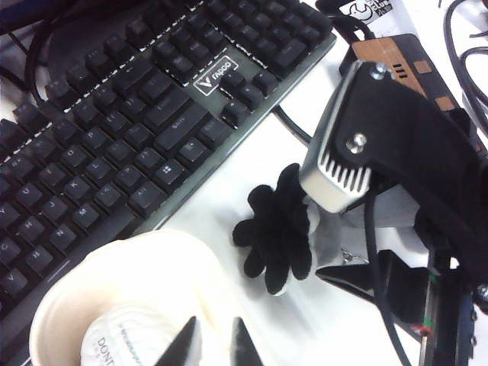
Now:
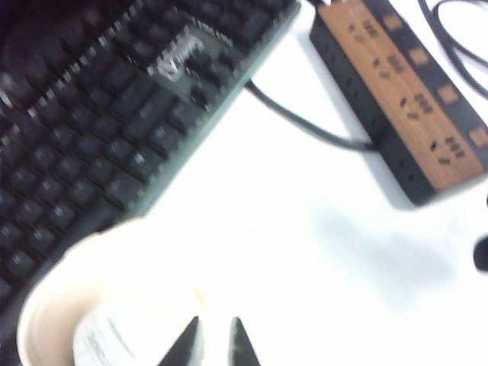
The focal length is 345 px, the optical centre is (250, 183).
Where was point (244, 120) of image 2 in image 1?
[268, 143]
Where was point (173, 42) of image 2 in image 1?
[211, 60]
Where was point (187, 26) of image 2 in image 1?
[226, 47]
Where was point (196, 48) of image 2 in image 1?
[232, 69]
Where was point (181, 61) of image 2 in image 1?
[216, 80]
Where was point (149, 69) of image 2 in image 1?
[186, 84]
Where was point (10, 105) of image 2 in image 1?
[45, 100]
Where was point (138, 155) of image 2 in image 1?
[165, 166]
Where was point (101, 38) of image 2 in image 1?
[142, 49]
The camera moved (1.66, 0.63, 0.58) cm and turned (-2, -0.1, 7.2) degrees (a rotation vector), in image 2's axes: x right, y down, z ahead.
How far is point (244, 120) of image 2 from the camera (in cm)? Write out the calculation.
Match in image 1: (268, 143)
Lens distortion: small
Without the rotation = (268, 143) rotated by (2, 0.1, -7.2) degrees = (263, 129)
Shift in x = 263 − 244 = 19 px
Pixels from centre = 263 − 250 = 13 px
Depth = (focal length × move right − pixels from centre × move ahead) ÷ shift = (345 × 1.66 − 13 × 0.58) ÷ 19 = (572.7 − 7.54) ÷ 19 = 565.16 ÷ 19 = 29.7 cm
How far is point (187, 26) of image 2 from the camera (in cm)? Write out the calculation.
Match in image 1: (226, 47)
Lens distortion: small
Without the rotation = (226, 47) rotated by (2, 0.1, -7.2) degrees = (208, 37)
Shift in x = 208 − 187 = 21 px
Pixels from centre = 208 − 250 = -42 px
Depth = (focal length × move right − pixels from centre × move ahead) ÷ shift = (345 × 1.66 − (-42) × 0.58) ÷ 21 = (572.7 − (-24.36)) ÷ 21 = 597.06 ÷ 21 = 28.4 cm
